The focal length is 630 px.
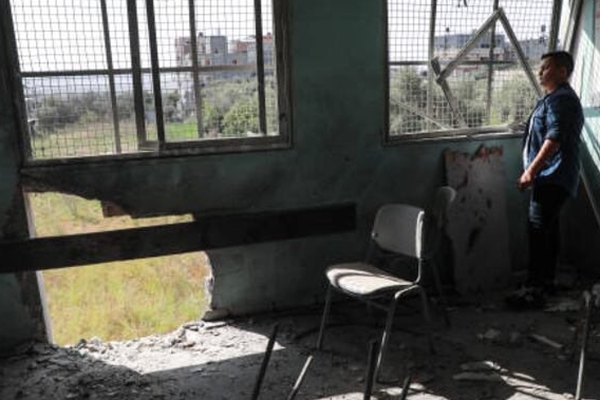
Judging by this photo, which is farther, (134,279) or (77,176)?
(134,279)

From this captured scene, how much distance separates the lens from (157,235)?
4.30m

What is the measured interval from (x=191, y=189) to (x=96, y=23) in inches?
47.5

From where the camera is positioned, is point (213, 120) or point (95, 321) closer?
point (213, 120)

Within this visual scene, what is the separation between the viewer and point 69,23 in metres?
3.97

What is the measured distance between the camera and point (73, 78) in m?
4.06

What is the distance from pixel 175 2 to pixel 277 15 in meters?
0.68

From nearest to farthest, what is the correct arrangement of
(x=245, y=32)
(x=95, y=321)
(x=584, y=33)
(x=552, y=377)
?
1. (x=552, y=377)
2. (x=245, y=32)
3. (x=584, y=33)
4. (x=95, y=321)

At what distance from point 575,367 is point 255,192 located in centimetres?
241

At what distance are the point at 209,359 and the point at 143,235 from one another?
0.95 meters

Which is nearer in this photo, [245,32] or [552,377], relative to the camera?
[552,377]

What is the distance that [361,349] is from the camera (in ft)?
13.6

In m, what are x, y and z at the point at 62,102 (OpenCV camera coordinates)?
(-1.51, -0.62, 4.07)

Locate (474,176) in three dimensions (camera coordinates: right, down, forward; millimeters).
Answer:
(1424, -189, 5053)

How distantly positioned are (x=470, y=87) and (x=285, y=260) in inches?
82.2

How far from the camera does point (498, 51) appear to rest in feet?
16.9

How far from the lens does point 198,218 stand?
4438 millimetres

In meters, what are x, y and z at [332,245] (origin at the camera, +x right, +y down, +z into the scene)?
(0.25, 0.35, 4.81)

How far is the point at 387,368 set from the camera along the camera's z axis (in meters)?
3.82

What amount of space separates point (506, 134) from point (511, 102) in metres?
0.32

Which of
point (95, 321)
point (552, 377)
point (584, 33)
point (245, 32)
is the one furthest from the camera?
point (95, 321)

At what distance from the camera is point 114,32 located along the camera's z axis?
4.07m

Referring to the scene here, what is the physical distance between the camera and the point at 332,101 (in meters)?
4.59
